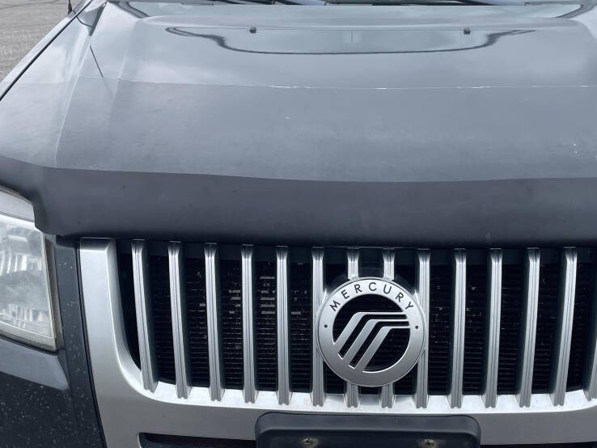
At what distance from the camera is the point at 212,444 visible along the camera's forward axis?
1.58 metres

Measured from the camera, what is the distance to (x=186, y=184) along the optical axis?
4.88 feet

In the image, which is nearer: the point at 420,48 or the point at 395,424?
the point at 395,424

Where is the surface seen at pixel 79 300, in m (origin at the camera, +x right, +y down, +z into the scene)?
(-0.39, 0.13, 1.52)

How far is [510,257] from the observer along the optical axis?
1478 millimetres

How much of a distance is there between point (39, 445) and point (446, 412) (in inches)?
29.8

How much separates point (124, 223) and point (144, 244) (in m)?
0.05

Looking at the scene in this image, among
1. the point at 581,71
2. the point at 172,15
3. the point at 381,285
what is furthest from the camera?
the point at 172,15

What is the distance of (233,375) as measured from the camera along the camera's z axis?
157 centimetres

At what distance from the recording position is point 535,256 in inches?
57.4

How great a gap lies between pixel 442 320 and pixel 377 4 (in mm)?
1306

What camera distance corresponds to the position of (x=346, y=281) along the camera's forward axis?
145 cm

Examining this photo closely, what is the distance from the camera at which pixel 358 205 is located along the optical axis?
1445mm

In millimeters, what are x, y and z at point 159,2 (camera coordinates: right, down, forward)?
(-412, -657, 2525)

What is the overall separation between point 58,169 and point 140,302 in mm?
283

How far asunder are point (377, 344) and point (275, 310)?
0.20 m

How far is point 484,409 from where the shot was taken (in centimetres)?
151

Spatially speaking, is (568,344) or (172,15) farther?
(172,15)

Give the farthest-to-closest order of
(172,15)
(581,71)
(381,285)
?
(172,15), (581,71), (381,285)

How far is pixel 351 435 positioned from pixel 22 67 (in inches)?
49.6

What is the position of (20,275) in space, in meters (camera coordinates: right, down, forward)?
(-0.52, 0.10, 1.61)

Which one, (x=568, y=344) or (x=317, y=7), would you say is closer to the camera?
(x=568, y=344)

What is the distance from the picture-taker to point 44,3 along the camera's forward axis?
11725 millimetres
